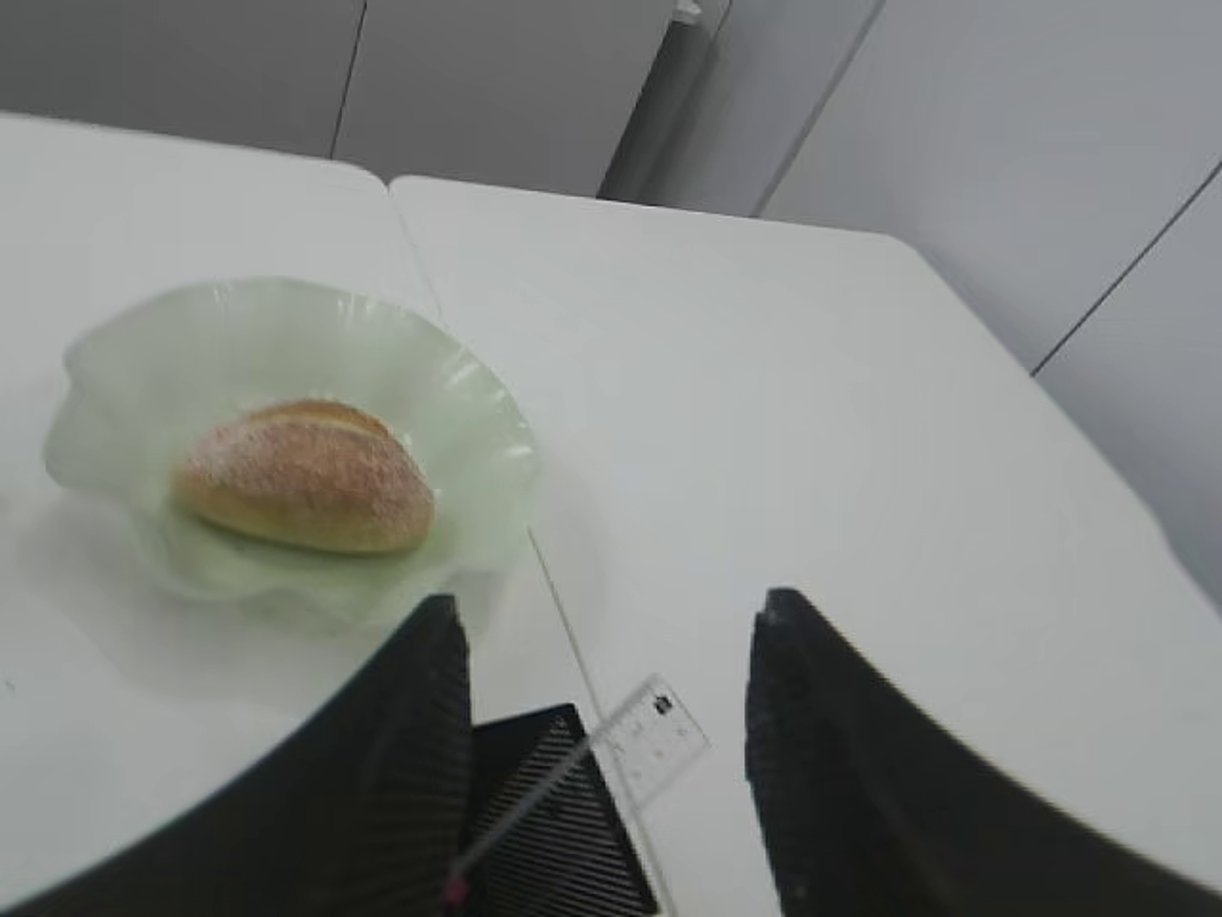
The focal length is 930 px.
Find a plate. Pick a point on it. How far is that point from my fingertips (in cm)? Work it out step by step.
Where the fingertips would meet: at (605, 617), depth ≈ 12.1 cm
Plate: at (201, 354), depth ≈ 47.6 cm
Forward = object depth - fingertip depth = 47.6 - 12.1 = 35.5 cm
Right of the fingertips ≈ -20.7 cm
Down from the fingertips ≈ -5.9 cm
Straight-line distance = √(forward² + right² + down²) = √(35.5² + (-20.7)² + (-5.9)²) = 41.5 cm
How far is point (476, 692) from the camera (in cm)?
43.5
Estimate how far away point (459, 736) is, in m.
0.107
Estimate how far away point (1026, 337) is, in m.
1.014
